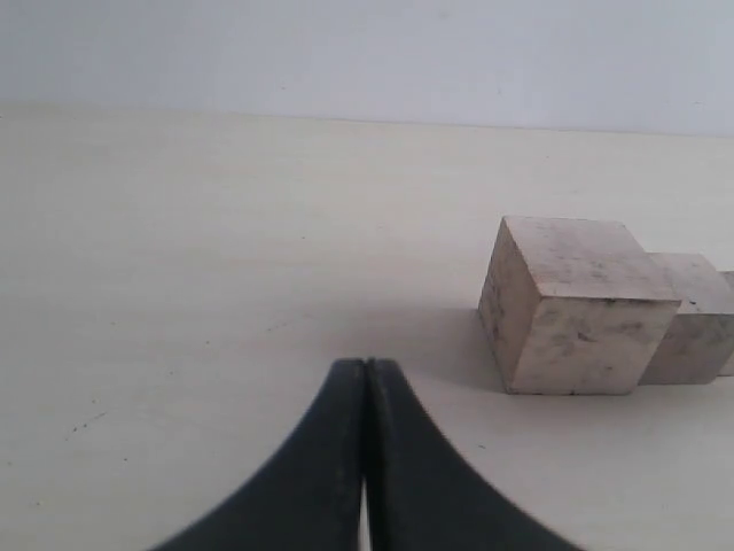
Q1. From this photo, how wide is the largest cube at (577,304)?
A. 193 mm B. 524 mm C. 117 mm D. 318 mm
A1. C

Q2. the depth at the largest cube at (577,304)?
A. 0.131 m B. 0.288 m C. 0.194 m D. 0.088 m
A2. B

